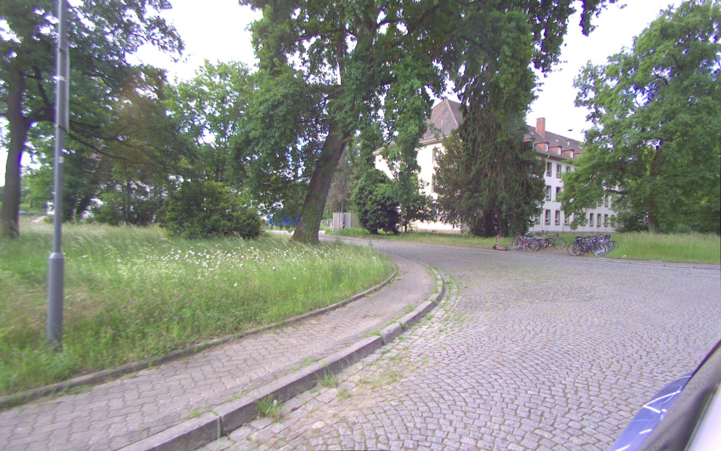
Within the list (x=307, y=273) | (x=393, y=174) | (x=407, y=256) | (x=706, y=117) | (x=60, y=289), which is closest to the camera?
(x=60, y=289)

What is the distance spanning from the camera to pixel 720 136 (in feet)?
102

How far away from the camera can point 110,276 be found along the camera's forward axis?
508cm

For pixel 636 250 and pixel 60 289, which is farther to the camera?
pixel 636 250

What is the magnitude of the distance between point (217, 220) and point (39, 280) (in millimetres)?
17579

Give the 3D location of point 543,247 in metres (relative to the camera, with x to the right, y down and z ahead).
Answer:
(12.82, 1.75, 25.42)

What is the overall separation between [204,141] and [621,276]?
1516 inches

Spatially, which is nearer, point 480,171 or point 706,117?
point 480,171

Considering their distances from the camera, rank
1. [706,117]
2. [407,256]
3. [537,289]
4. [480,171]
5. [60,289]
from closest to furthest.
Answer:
1. [60,289]
2. [537,289]
3. [407,256]
4. [480,171]
5. [706,117]

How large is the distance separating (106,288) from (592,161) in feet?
140

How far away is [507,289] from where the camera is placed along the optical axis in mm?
9345

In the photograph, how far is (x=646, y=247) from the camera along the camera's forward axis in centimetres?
1972

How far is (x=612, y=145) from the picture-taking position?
40318mm

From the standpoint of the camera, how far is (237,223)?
72.5ft

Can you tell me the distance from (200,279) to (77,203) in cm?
4659

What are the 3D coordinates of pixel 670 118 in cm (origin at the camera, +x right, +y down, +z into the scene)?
(2839, -892, 3357)

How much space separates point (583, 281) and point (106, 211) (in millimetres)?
38952

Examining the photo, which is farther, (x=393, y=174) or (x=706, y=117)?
(x=706, y=117)

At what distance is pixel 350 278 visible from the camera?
8214 mm

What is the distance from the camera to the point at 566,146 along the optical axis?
214 ft

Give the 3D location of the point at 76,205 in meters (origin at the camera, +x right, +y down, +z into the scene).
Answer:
(-31.06, -1.74, 41.52)

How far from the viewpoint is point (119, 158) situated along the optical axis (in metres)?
20.3

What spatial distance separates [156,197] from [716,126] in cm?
5033
